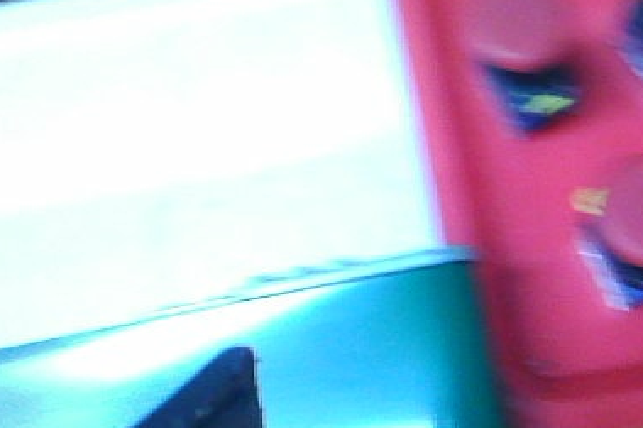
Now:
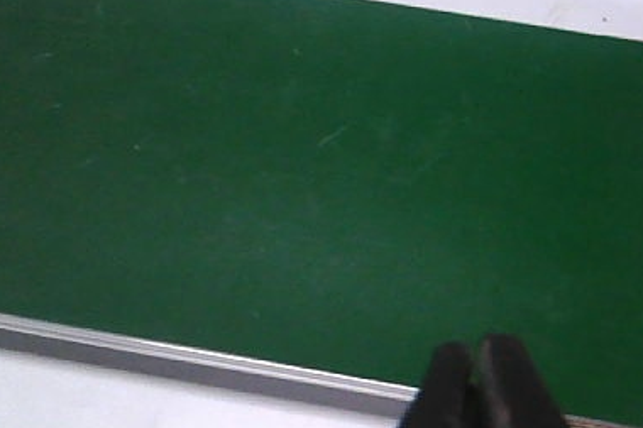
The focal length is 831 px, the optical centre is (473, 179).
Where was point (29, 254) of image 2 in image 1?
out of view
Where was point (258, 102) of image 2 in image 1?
out of view
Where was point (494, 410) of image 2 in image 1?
on the gripper
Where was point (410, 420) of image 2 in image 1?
on the gripper
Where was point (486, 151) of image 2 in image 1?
out of view
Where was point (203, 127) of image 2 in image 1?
out of view
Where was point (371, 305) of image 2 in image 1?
out of view
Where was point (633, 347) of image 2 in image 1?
out of view
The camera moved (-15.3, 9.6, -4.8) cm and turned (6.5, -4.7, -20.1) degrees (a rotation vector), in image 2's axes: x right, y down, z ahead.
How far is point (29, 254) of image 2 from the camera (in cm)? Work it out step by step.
Match in image 1: out of view, so can't triangulate
Estimated depth ~ 28.8 cm
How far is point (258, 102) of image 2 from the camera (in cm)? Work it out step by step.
Match in image 1: out of view, so can't triangulate
Estimated depth ~ 31.4 cm
